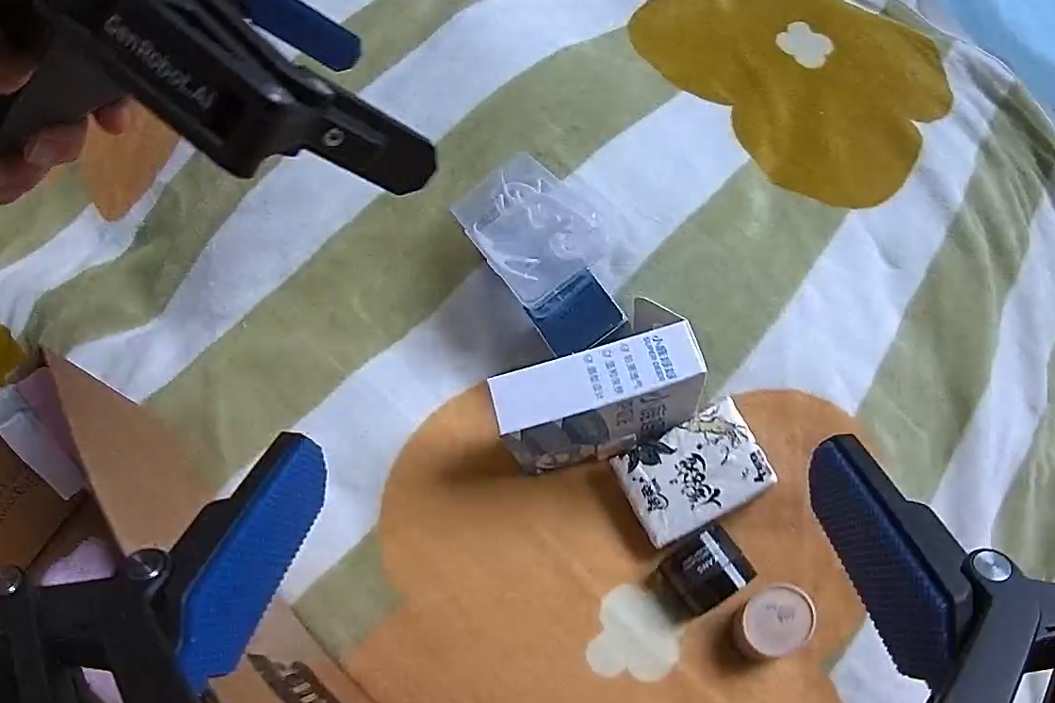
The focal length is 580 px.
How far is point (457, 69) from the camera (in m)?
0.341
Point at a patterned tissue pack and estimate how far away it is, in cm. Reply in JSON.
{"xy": [680, 482], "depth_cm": 23.9}
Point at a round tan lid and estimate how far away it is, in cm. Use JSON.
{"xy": [774, 622], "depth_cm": 20.2}
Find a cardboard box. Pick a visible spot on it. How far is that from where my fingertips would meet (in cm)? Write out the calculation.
Where the fingertips would meet: pixel (569, 437), depth ≈ 12.9 cm
Cardboard box: pixel (586, 405), depth ≈ 21.5 cm
Ahead = object depth - fingertip depth = 21.5 - 12.9 = 8.6 cm
Right of the fingertips ≈ 0.7 cm
Down from the fingertips ≈ 1.2 cm
Straight-line distance = √(ahead² + right² + down²) = √(8.6² + 0.7² + 1.2²) = 8.7 cm
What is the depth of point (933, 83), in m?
0.391
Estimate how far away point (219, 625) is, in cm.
6.3
